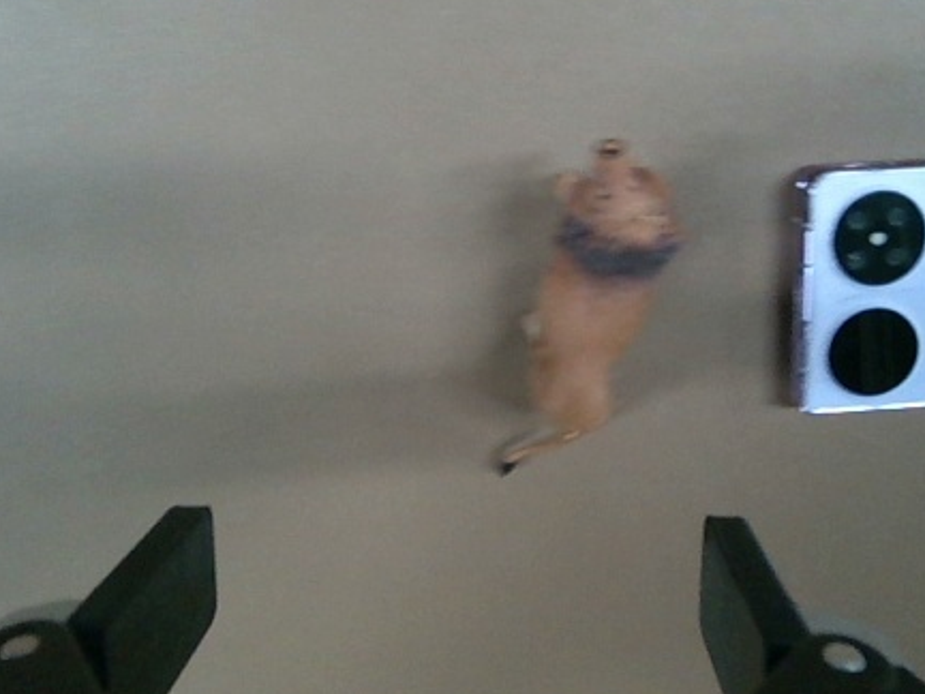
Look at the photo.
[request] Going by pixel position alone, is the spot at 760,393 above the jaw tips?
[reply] Yes.
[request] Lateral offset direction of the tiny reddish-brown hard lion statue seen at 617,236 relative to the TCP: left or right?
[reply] Right.
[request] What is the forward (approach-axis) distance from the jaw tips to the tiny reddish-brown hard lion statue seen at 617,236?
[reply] 0.054 m.
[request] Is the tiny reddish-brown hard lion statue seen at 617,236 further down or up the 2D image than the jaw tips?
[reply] Up.
